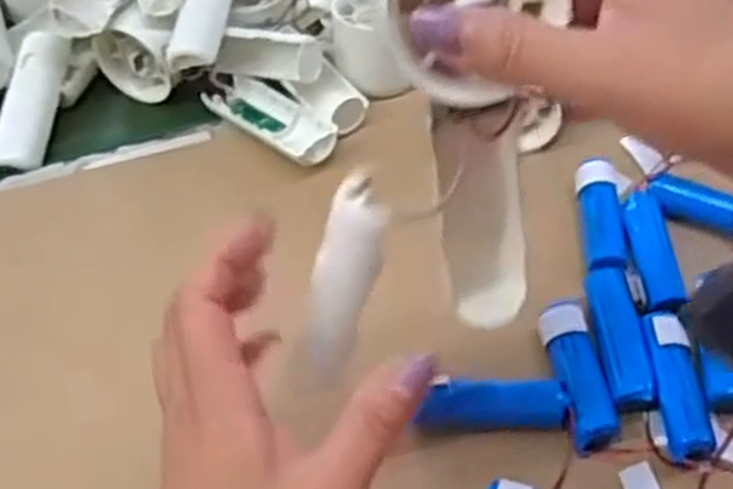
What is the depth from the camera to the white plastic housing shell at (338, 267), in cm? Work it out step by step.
Opposite edges: (371, 183), (310, 385)
Actual size across the view ≈ 8.0 cm
Apparent size = sqrt((371 - 310)^2 + (385 - 183)^2) = 211 px
Focal length ≈ 950 px
Depth = focal length * actual size / apparent size = 950 * 8.0 / 211 = 36.0 cm
